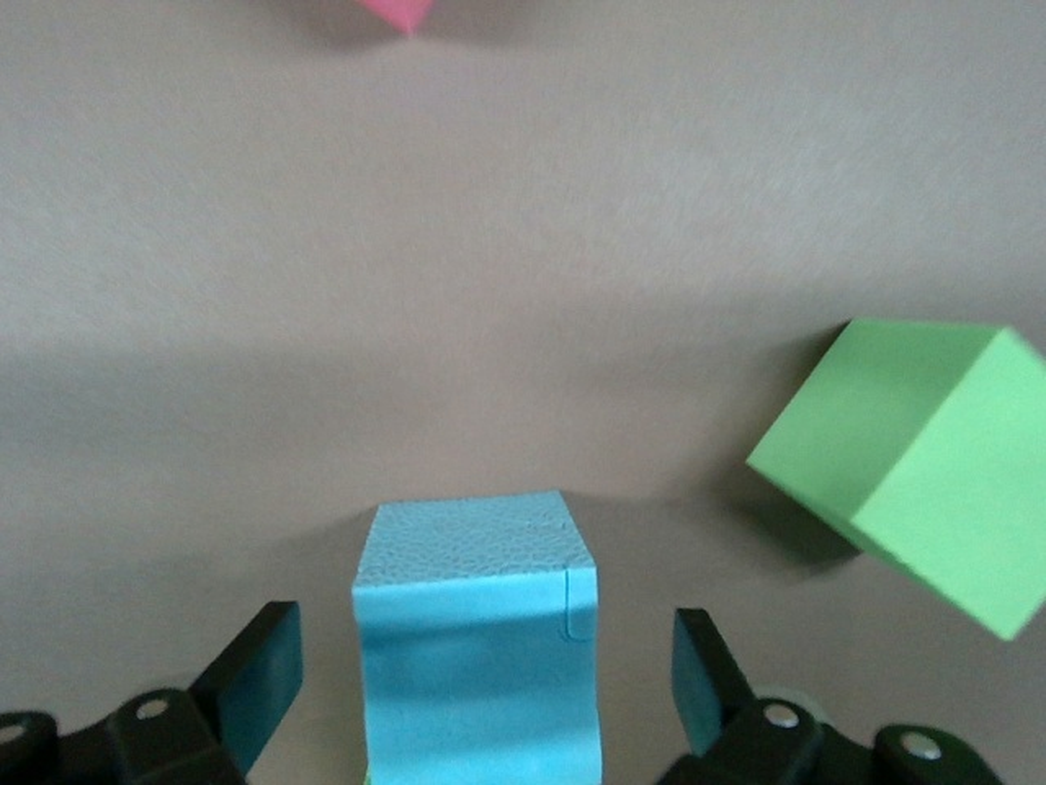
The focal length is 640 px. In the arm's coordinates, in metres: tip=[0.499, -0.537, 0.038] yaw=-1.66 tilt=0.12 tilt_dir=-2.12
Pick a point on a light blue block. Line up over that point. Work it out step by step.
Light blue block: at (474, 589)
Spot straight below the gripper: (488, 639)
Offset right in the picture ~ -0.003 m
Offset up in the picture ~ 0.024 m
Picture right, in the arm's axes = (cos(yaw), sin(yaw)) = (cos(-1.66), sin(-1.66)) = (-0.089, -0.996)
Picture up, in the arm's axes = (-sin(yaw), cos(yaw)) = (0.996, -0.089)
Move = offset right * picture right + offset up * picture up = -0.003 * (-0.089, -0.996) + 0.024 * (0.996, -0.089) = (0.024, 0.001) m
Goal = tip + move = (0.499, -0.537) + (0.024, 0.001) = (0.523, -0.536) m
Distance to move = sqrt(0.024**2 + 0.001**2) = 0.024 m
Lined up to begin with (within 0.02 m)? 0.024 >= 0.02, so no
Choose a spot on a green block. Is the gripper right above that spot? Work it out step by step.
Green block: at (909, 442)
Spot straight below the gripper: (488, 639)
Offset right in the picture ~ 0.107 m
Offset up in the picture ~ 0.051 m
Picture right, in the arm's axes = (cos(yaw), sin(yaw)) = (cos(-1.66), sin(-1.66)) = (-0.089, -0.996)
Picture up, in the arm's axes = (-sin(yaw), cos(yaw)) = (0.996, -0.089)
Move = offset right * picture right + offset up * picture up = 0.107 * (-0.089, -0.996) + 0.051 * (0.996, -0.089) = (0.041, -0.111) m
Goal = tip + move = (0.499, -0.537) + (0.041, -0.111) = (0.540, -0.648) m
Distance to move = sqrt(0.041**2 + (-0.111)**2) = 0.118 m
Lined up (within 0.02 m)? 0.118 >= 0.02, so no
